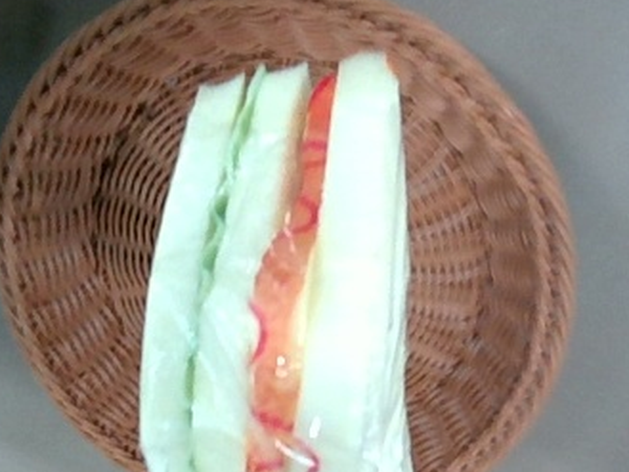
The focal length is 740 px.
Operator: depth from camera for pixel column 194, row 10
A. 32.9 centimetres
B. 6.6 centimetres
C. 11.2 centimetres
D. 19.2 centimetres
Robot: A
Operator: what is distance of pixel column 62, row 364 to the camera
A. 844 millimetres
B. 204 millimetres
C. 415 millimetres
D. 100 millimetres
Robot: C
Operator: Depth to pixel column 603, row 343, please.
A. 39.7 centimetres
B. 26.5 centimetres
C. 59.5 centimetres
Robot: A
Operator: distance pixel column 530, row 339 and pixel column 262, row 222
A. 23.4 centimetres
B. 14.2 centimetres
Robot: A
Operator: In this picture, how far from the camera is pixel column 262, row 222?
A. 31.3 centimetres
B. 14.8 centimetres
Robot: B
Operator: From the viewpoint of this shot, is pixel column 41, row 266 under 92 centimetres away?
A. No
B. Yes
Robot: B
